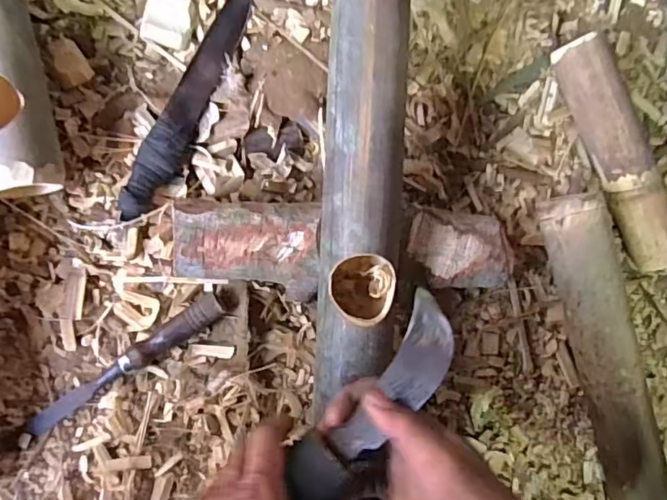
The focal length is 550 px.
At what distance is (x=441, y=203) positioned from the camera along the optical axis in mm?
584

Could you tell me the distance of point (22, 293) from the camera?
51.7cm

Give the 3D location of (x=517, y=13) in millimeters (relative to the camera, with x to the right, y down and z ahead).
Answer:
(204, -262, 608)

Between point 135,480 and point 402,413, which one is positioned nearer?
point 402,413

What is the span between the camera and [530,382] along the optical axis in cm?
60.5

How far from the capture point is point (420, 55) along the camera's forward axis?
58.0 centimetres

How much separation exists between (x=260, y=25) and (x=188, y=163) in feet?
0.520

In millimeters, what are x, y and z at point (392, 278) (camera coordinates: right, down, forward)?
(52, 25, 485)

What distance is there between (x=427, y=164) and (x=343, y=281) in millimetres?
160

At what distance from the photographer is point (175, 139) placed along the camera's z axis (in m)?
0.525

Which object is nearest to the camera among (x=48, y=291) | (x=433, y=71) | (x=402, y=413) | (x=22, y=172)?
(x=402, y=413)

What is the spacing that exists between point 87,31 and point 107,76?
0.050 meters

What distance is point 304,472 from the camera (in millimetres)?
364

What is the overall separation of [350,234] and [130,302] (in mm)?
231

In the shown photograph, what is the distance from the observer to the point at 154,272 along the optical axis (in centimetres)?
53.4

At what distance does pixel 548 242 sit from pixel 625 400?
0.174 m

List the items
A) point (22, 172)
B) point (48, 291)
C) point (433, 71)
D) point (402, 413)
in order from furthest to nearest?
1. point (433, 71)
2. point (48, 291)
3. point (22, 172)
4. point (402, 413)

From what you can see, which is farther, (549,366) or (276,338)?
(549,366)

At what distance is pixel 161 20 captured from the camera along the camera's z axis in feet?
1.775

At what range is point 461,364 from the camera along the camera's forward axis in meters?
0.590

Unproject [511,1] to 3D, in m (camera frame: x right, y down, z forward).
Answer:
(0.196, -0.275, 0.606)

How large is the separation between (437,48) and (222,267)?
0.329 meters

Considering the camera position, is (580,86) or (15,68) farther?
(580,86)
